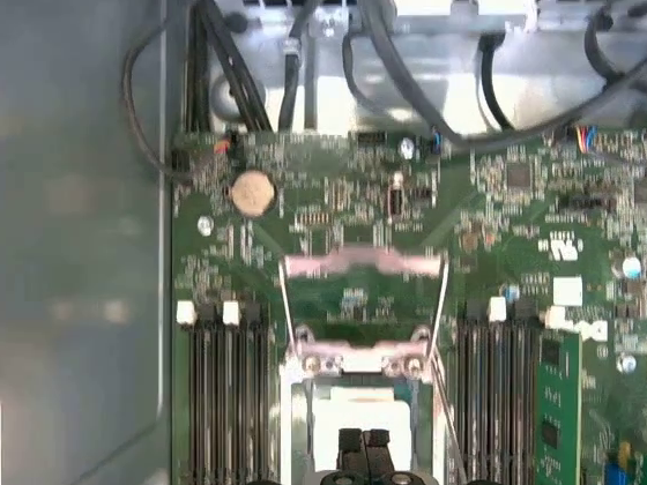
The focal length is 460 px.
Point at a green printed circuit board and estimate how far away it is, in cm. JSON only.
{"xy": [350, 200], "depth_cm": 21.4}
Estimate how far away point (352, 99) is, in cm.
22.6
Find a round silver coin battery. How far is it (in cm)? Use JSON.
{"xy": [254, 194], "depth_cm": 21.0}
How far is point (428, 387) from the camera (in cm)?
20.9
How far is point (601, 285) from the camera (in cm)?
20.9
